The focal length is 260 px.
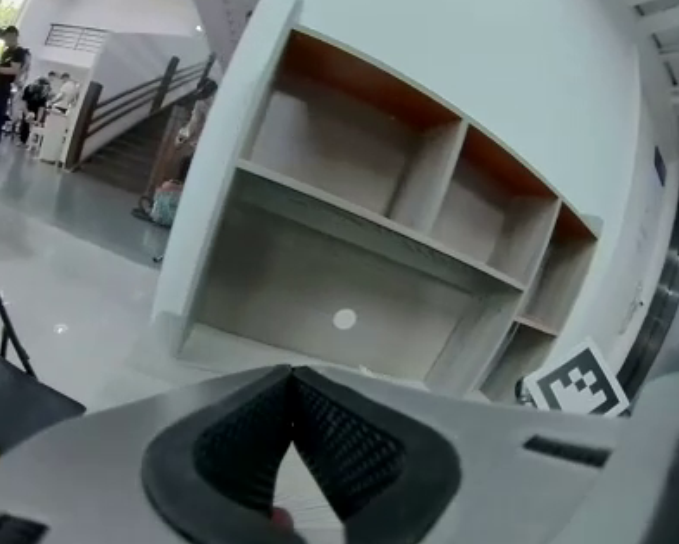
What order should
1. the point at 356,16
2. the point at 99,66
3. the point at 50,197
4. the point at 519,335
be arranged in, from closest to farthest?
the point at 356,16 → the point at 519,335 → the point at 50,197 → the point at 99,66

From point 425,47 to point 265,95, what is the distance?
39.2cm

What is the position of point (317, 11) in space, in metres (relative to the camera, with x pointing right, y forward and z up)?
(-0.020, 0.357, 0.498)

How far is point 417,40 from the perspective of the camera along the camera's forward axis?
427 mm

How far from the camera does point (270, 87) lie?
0.329m

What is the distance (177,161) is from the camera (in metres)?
2.901

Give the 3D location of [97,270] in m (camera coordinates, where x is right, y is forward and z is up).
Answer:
(-1.616, 1.307, -0.034)

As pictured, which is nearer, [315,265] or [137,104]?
[315,265]

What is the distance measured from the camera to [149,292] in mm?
1449

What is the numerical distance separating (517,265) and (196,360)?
69.0 cm

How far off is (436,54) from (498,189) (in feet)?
1.138

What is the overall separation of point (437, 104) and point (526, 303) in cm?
67.5

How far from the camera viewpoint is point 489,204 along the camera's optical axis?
23.63 inches

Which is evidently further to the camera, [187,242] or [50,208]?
[50,208]

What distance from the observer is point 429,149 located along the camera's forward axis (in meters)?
0.448

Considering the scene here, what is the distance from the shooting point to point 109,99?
2.389 m

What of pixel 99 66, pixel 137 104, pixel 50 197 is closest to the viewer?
pixel 50 197

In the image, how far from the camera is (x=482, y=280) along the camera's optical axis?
63.6cm

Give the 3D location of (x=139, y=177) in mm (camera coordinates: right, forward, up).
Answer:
(-2877, 2911, 1347)

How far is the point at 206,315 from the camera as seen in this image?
49.3cm

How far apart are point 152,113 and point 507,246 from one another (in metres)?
5.590

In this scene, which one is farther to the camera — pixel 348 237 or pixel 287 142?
pixel 348 237

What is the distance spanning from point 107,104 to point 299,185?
4590mm
